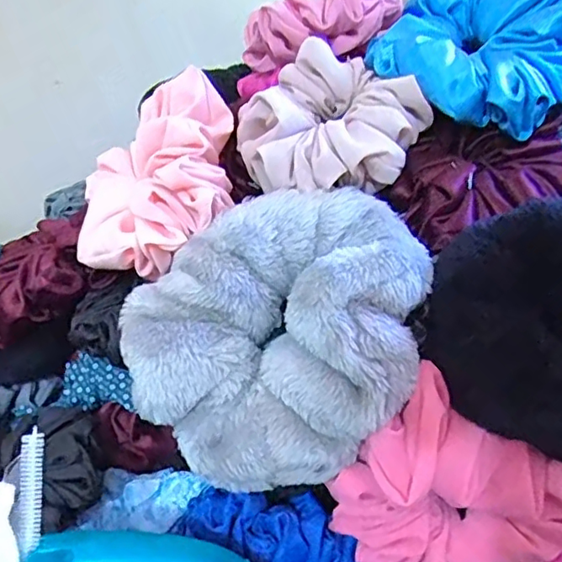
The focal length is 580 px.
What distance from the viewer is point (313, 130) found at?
0.31 meters

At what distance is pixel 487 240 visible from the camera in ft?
0.86

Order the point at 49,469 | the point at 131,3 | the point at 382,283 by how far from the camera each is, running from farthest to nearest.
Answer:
1. the point at 131,3
2. the point at 49,469
3. the point at 382,283

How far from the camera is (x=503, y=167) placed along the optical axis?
31.5 cm

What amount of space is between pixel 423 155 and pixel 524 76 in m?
0.07

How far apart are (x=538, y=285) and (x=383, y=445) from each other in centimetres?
9.5

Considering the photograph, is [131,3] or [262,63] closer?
[262,63]

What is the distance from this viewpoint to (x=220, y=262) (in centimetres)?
26.9

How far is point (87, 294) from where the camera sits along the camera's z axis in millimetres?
339

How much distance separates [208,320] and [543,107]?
20.9 cm

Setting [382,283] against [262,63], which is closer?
[382,283]

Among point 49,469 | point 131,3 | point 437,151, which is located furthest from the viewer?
point 131,3

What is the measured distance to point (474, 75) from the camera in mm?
311

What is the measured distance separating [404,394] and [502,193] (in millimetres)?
127

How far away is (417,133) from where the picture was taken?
0.32 meters

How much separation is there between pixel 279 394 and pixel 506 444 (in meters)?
0.10

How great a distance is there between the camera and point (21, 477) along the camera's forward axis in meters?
0.23

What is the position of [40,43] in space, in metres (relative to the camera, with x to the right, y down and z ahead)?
(-0.262, -0.259, 0.633)

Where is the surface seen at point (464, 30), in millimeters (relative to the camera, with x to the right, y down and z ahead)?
(110, -150, 349)

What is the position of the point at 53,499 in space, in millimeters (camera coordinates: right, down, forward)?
(-110, 105, 280)

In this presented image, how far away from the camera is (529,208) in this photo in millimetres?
263

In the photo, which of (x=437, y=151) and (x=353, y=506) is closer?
(x=353, y=506)

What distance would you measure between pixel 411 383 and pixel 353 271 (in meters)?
0.05
